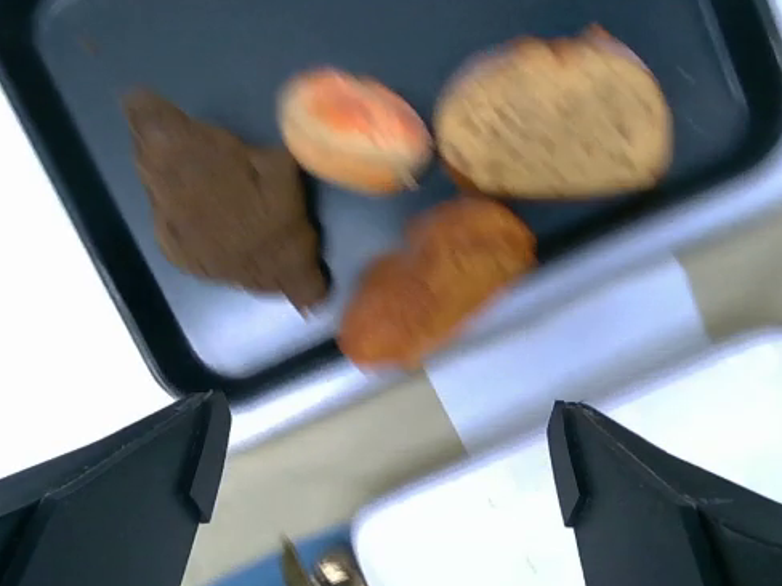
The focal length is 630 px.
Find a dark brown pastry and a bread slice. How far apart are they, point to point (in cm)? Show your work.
Dark brown pastry: at (226, 197), depth ~ 27.2 cm
Bread slice: at (561, 117), depth ~ 29.4 cm
Offset in the image plane ~ 15.6 cm
Depth offset = 29.4 - 27.2 = 2.2 cm
Straight-line distance = sqrt(offset in the image plane**2 + depth offset**2) = sqrt(15.6**2 + 2.2**2) = 15.8 cm
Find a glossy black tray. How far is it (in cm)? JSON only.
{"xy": [209, 29], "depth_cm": 30.9}
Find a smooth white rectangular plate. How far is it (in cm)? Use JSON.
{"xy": [465, 553], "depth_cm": 33.9}
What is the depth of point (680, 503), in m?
0.087
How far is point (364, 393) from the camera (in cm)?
33.1
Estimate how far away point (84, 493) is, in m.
0.090
